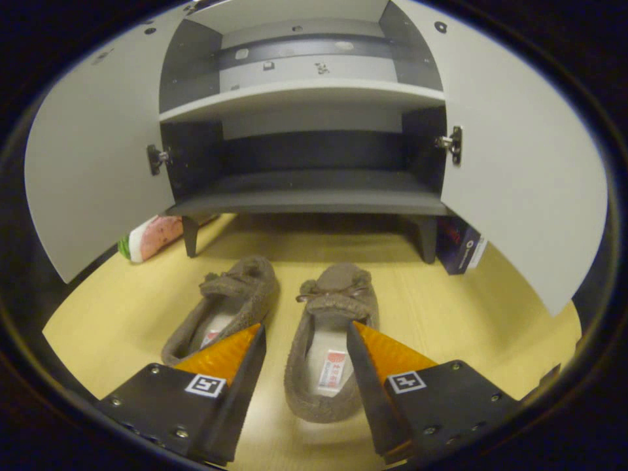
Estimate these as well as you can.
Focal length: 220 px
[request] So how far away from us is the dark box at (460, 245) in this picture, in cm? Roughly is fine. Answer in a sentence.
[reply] From the viewpoint of this photo, the dark box at (460, 245) is 27 centimetres away.
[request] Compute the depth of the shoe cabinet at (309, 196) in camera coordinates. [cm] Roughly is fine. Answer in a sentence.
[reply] The z-distance from the camera to the shoe cabinet at (309, 196) is 31 centimetres.
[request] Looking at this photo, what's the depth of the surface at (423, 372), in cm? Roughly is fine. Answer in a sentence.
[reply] Relative to the camera, the surface at (423, 372) sits at a depth of 6 centimetres.
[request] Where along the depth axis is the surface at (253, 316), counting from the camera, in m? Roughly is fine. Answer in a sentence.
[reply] In camera coordinates, the surface at (253, 316) has a depth of 0.20 metres.
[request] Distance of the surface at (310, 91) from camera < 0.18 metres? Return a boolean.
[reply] false
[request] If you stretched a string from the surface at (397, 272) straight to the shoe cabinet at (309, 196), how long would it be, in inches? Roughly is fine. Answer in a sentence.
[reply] Measured point to point, the surface at (397, 272) and the shoe cabinet at (309, 196) are 8 inches apart.
